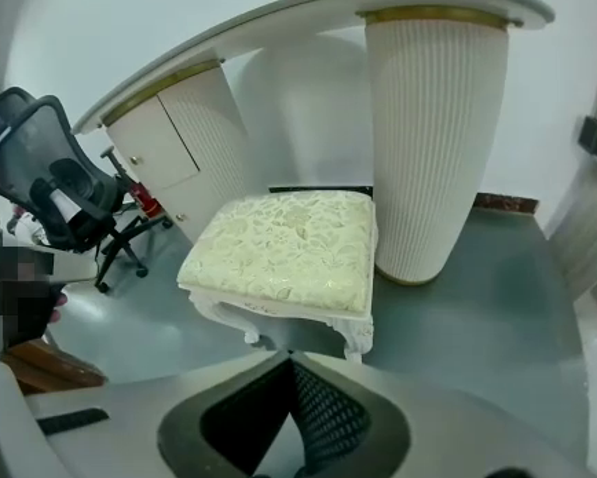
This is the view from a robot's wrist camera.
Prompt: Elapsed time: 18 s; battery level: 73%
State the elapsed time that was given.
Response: 18 s

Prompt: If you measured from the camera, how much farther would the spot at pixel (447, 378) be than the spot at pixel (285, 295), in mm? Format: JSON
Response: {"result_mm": 178}

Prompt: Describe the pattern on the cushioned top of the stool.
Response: A floral, leafy pattern

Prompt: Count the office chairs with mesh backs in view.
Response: There is one mesh-backed office chair.

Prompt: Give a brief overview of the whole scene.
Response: A cream upholstered stool with carved white legs stands in front of a white desk with ribbed, rounded supports and gold-coloured trim. A dark office chair is off to the left on a shiny grey-green floor, and part of the gripper shows at the bottom.

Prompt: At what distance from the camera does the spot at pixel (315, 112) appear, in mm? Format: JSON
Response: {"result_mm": 726}

